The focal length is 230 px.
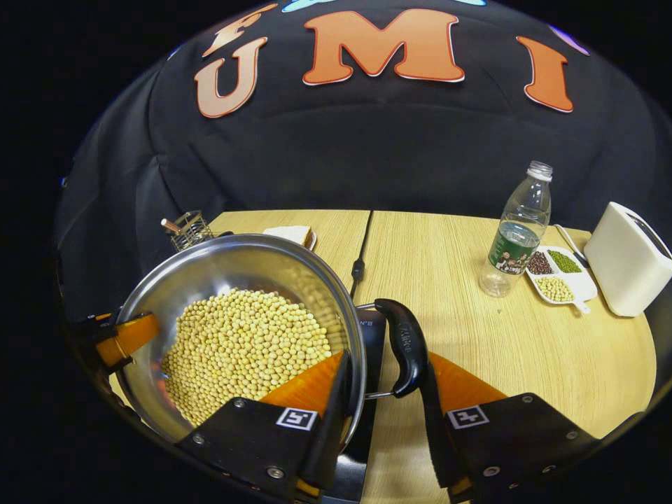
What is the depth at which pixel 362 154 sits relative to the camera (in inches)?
18.77

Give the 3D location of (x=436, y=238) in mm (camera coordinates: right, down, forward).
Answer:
(200, -32, 417)

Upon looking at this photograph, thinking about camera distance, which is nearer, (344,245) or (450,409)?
(450,409)

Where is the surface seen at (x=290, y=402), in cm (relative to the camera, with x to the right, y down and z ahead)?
(-2.4, 7.3, 7.6)

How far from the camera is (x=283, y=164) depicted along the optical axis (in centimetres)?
54.9

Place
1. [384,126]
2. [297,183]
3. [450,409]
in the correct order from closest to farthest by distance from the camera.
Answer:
[450,409]
[384,126]
[297,183]

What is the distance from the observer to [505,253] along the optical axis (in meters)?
0.212

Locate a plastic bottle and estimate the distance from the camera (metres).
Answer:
(518, 234), 0.188 metres

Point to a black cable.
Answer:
(359, 262)

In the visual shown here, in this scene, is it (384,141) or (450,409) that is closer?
(450,409)

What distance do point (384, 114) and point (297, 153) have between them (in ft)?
0.787

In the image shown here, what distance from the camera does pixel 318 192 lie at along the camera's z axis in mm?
586

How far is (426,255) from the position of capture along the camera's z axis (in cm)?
37.6

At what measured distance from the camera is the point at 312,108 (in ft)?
1.369

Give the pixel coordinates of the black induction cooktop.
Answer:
[372, 332]

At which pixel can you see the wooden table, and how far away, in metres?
(490, 349), 0.205 metres

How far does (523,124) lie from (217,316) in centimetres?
67.4

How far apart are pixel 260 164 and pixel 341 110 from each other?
0.281 m

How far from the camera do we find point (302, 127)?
1.507 ft

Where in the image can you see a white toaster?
(630, 259)

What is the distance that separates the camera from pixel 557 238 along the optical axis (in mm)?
359

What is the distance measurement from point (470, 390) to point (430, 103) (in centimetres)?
52.5
